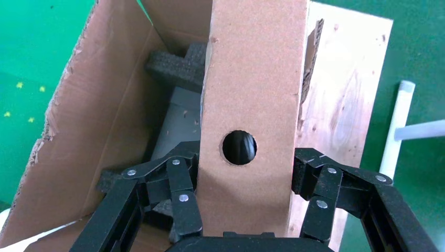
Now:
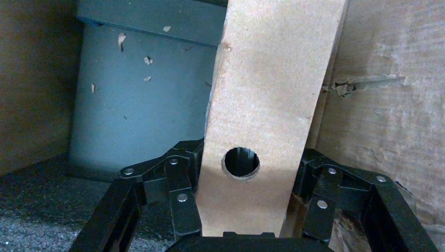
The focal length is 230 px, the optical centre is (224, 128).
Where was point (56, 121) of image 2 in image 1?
[145, 147]
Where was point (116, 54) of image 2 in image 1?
[181, 119]
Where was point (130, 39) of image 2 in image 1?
[189, 112]
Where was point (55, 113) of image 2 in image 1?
[145, 143]
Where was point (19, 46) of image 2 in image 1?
[143, 112]
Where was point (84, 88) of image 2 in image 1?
[163, 132]
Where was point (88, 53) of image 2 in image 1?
[169, 116]
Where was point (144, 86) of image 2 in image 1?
[191, 134]
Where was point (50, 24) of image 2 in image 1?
[155, 103]
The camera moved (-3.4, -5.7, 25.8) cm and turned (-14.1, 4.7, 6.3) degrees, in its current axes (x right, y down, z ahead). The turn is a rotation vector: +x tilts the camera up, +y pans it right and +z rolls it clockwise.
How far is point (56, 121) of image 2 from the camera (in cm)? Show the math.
Same point in image 1: (145, 147)
Lens distortion: small
Corrected for the turn = (145, 147) rotated by (14.1, -4.7, -6.3) degrees = (122, 100)
Disparity in x = 122 - 56 = 66 px
Pixels from centre = 122 - 224 = -102 px
Depth = (focal length * move right - pixels from centre * move ahead) / disparity = (230 * (-3.4) - (-102) * 25.8) / 66 = (-782 - (-2631.6)) / 66 = 1849.6 / 66 = 28.0 cm
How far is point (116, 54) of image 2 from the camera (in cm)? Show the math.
Same point in image 1: (181, 119)
Lens distortion: small
Corrected for the turn = (181, 119) rotated by (14.1, -4.7, -6.3) degrees = (155, 66)
Disparity in x = 155 - 116 = 39 px
Pixels from centre = 155 - 224 = -69 px
Depth = (focal length * move right - pixels from centre * move ahead) / disparity = (230 * (-3.4) - (-69) * 25.8) / 39 = (-782 - (-1780.2)) / 39 = 998.2 / 39 = 25.6 cm
